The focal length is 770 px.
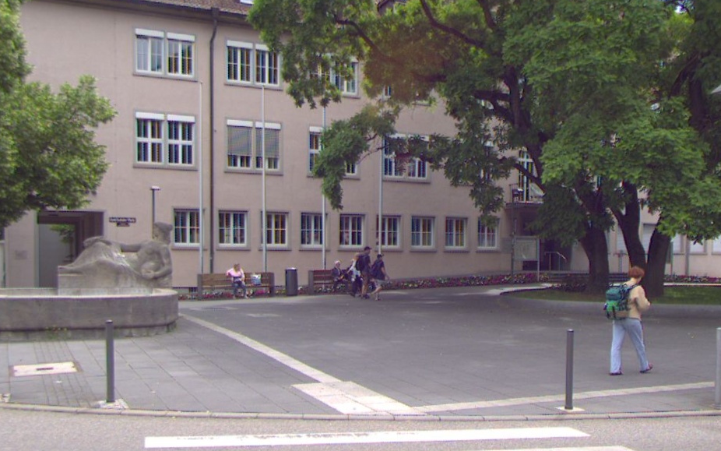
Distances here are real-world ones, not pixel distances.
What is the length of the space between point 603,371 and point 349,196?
2549cm

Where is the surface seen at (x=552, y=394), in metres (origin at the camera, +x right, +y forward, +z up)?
(2.35, 9.24, -1.99)

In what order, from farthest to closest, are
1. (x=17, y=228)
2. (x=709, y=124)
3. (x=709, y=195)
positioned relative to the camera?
1. (x=17, y=228)
2. (x=709, y=124)
3. (x=709, y=195)

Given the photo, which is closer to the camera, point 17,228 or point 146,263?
point 146,263

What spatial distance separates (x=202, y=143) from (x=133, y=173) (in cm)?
311

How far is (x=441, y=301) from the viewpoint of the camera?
22000mm

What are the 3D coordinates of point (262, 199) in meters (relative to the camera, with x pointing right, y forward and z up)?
(-4.31, 34.13, 1.06)

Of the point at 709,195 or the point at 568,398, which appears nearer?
the point at 568,398

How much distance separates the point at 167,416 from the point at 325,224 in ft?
90.8

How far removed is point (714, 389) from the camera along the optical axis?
374 inches

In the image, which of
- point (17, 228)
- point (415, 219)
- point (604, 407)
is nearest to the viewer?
point (604, 407)

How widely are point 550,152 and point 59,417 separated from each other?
12.5 m

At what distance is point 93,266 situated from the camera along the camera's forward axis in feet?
57.0

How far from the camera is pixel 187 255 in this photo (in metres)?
32.6

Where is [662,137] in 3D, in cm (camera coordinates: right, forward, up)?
(637, 1629, 176)

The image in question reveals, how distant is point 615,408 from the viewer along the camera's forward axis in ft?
28.4

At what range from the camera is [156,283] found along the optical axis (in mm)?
16010

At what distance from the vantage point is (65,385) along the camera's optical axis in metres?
9.11

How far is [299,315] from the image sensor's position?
17162 mm

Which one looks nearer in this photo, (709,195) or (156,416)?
(156,416)

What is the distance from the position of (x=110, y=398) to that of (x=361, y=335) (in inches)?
247

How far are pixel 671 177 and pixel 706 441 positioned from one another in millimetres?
10872

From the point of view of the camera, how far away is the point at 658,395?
9.39 metres
